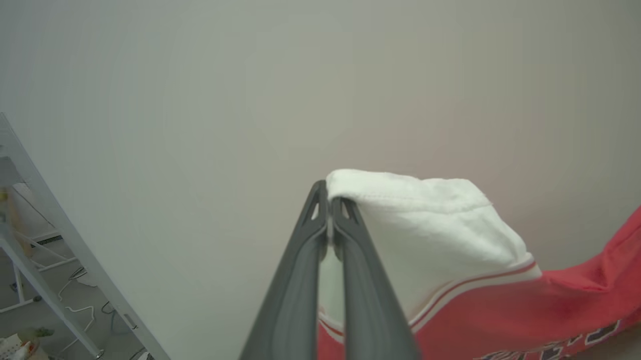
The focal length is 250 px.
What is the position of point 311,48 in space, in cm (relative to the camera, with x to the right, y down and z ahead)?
(-1.1, -16.6, 32.7)

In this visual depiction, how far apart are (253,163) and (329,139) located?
118 millimetres

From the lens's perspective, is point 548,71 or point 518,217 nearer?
point 548,71

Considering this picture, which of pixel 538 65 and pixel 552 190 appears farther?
pixel 552 190

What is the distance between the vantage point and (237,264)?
0.409 meters

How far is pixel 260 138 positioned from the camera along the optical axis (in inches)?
13.83

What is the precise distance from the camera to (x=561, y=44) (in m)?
0.335

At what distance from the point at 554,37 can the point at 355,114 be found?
306 mm

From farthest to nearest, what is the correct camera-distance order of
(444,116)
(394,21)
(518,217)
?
1. (518,217)
2. (444,116)
3. (394,21)

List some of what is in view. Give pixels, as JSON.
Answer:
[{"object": "held sleeve", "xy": [425, 235]}]

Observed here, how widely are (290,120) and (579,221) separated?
0.508m

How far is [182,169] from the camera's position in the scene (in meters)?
0.350

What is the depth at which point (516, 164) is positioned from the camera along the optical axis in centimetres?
35.6

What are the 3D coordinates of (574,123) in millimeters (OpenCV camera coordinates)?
(387, -73, 353)

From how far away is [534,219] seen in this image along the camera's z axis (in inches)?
15.12

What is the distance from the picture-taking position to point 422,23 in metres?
0.325

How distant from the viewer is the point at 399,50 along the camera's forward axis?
0.330m
